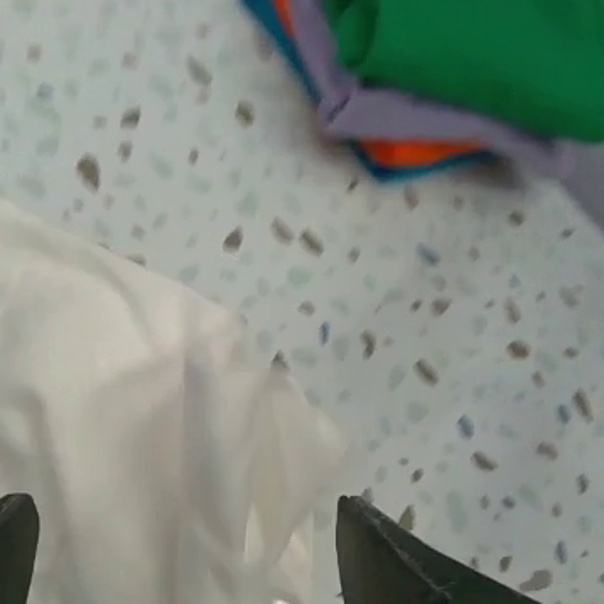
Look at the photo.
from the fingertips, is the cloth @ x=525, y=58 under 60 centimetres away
yes
